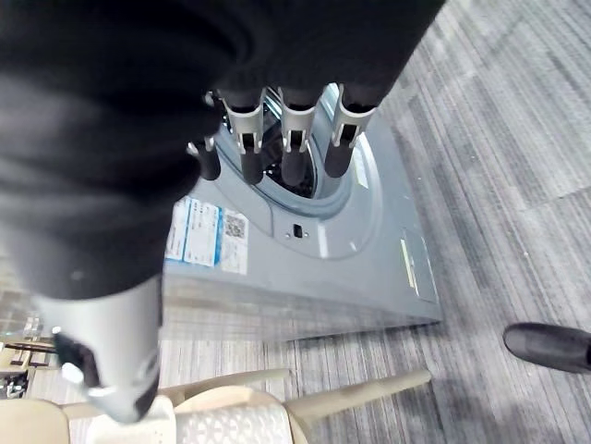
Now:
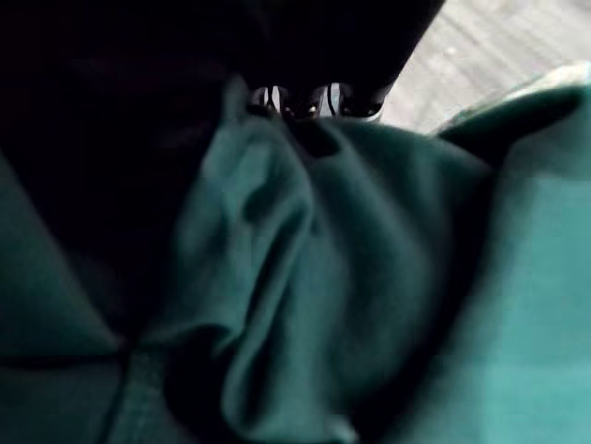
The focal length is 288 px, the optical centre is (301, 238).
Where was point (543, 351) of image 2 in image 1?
out of view
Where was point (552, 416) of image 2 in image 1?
out of view
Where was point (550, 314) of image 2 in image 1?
out of view
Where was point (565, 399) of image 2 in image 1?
out of view
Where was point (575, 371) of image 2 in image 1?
out of view
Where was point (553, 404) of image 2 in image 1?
out of view
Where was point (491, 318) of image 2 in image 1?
out of view
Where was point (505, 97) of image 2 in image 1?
out of view
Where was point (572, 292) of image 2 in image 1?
out of view
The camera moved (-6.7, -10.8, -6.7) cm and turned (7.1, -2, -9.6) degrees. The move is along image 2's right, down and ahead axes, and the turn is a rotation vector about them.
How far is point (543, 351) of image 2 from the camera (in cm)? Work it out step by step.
In image 1: out of view, so can't triangulate
Depth ≈ 6.0 cm
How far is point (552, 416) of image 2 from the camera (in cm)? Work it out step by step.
In image 1: out of view, so can't triangulate
Depth ≈ 5.7 cm
